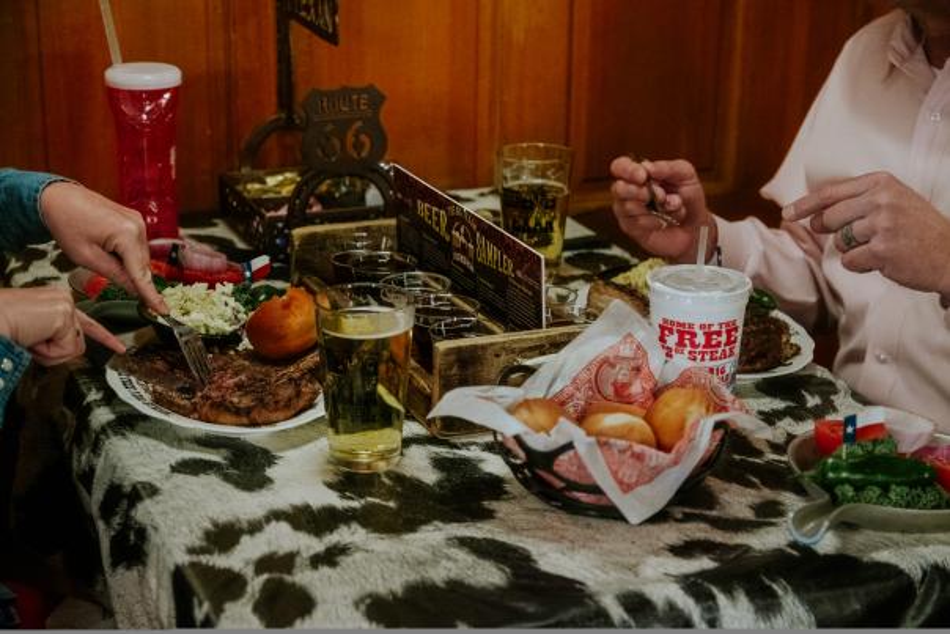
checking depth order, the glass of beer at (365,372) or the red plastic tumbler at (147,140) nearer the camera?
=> the glass of beer
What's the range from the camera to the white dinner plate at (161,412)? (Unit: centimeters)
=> 183.2 centimeters
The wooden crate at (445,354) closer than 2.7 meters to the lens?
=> yes
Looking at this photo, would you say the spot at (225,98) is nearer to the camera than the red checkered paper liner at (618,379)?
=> no
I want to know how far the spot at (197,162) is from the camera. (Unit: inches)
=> 108.5 inches
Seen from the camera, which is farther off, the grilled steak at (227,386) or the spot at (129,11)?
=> the spot at (129,11)
